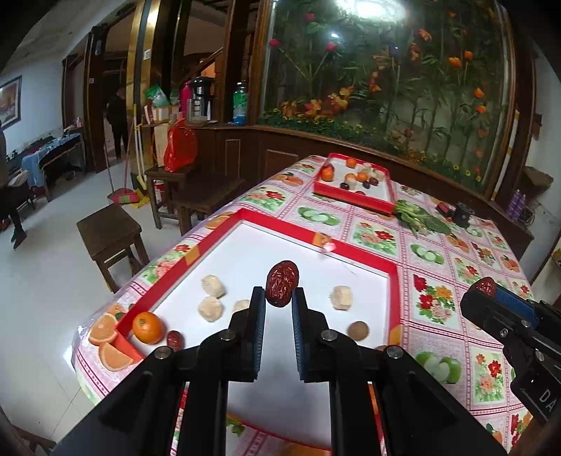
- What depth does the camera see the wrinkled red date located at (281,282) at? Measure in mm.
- approx. 118 millimeters
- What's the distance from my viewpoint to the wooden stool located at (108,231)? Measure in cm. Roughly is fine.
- approx. 61 centimeters
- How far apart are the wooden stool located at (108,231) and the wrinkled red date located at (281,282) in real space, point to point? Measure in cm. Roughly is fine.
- approx. 79 centimeters
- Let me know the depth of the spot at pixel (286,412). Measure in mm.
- approx. 125 millimeters
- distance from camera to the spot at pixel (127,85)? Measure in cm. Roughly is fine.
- approx. 114 centimeters
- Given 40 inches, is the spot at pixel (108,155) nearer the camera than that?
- nope
